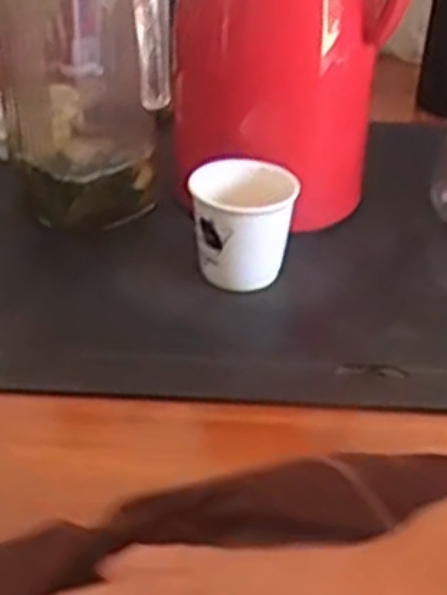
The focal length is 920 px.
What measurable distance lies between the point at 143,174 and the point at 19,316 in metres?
0.140

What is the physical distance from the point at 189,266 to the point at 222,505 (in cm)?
22.3

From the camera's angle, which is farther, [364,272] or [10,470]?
[364,272]

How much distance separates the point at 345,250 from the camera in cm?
59.9

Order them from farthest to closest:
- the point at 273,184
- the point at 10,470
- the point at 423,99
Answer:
the point at 423,99, the point at 273,184, the point at 10,470

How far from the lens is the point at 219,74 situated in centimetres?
58.4

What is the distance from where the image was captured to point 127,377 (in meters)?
0.508

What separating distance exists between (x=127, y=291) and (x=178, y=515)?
0.206 meters

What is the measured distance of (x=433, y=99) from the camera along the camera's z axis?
0.732 metres

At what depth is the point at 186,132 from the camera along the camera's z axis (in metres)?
0.610

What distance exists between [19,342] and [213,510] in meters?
0.186

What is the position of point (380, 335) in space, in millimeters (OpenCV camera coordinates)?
(91, 23, 537)

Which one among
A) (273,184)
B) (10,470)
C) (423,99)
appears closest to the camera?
(10,470)

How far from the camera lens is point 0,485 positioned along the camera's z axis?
408 mm

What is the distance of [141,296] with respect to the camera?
557mm

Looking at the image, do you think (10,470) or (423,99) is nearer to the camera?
(10,470)

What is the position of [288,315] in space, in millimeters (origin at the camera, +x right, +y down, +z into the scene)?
(39, 11, 551)

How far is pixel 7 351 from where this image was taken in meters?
0.512

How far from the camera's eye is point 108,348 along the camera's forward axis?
52.4cm

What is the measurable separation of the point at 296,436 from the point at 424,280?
0.174 metres

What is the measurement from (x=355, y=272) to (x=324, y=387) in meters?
0.112

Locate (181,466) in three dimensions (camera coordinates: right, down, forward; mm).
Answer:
(-20, 80, 429)
